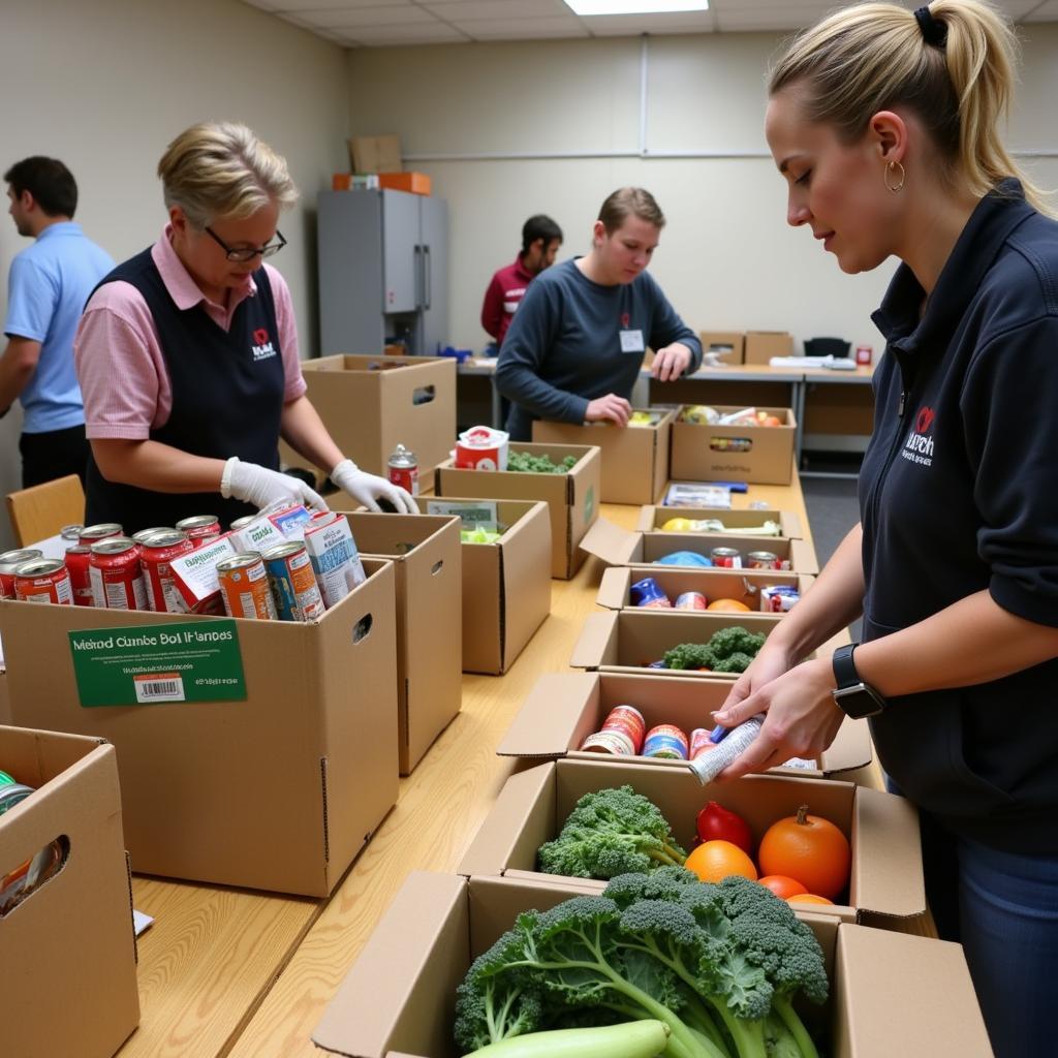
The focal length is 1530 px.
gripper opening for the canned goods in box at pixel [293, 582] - 0.05 meters.
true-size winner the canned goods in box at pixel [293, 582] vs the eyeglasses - The eyeglasses.
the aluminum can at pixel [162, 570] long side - 0.10 meters.
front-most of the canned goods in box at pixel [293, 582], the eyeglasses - The canned goods in box.
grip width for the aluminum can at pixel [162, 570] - 0.07 meters.
